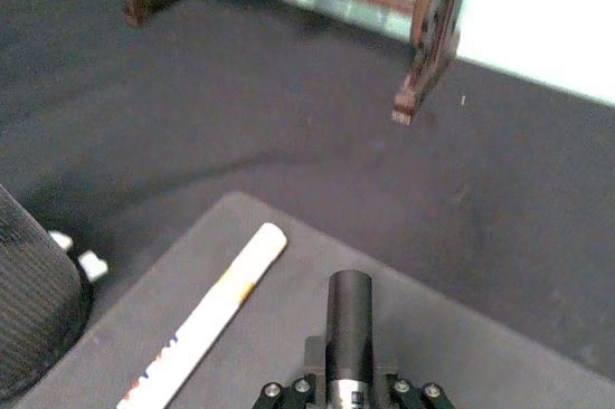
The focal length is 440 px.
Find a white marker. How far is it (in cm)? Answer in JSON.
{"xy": [150, 393], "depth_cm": 18.0}
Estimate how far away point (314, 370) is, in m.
0.146
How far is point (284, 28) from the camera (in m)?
0.376
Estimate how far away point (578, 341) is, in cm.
20.7
